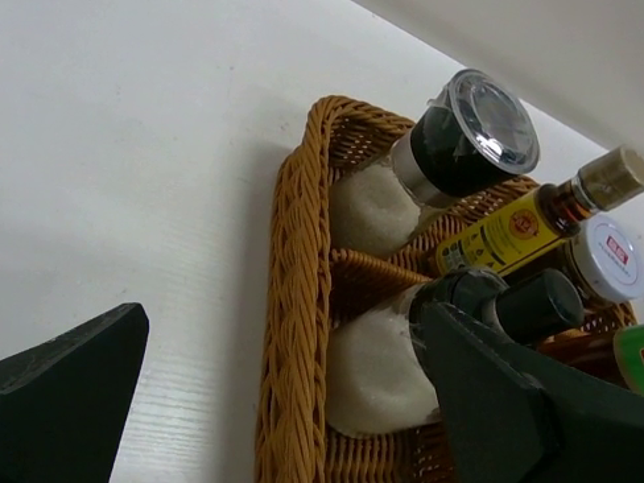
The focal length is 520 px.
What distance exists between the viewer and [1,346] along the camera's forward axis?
8.76 inches

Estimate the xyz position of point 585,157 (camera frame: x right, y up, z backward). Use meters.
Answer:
(0.327, 0.104, -0.653)

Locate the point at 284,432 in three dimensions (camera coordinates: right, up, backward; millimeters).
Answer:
(-18, -90, -238)

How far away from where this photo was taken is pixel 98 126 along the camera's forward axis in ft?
0.992

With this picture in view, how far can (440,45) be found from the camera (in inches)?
23.50

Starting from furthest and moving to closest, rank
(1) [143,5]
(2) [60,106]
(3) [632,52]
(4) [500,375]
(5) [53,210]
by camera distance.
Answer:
1. (3) [632,52]
2. (1) [143,5]
3. (2) [60,106]
4. (5) [53,210]
5. (4) [500,375]

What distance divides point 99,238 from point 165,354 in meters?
0.072

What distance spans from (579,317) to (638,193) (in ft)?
0.385

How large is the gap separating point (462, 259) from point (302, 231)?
134 millimetres

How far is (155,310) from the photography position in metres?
0.269

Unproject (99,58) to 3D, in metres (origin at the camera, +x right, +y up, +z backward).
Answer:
(-0.143, 0.117, -0.326)

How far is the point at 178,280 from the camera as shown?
284 mm

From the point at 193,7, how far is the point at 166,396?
0.974 ft

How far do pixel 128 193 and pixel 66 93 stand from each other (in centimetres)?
7.3

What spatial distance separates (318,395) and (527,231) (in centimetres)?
17.1

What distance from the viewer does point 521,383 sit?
86 mm

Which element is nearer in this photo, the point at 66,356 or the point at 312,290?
the point at 66,356

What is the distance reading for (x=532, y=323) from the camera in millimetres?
201

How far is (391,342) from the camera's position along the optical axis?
235 mm

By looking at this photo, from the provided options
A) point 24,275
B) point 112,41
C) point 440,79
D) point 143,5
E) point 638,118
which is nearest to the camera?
point 24,275

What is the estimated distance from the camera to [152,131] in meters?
0.322

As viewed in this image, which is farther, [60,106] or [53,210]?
[60,106]

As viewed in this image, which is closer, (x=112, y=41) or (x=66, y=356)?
(x=66, y=356)
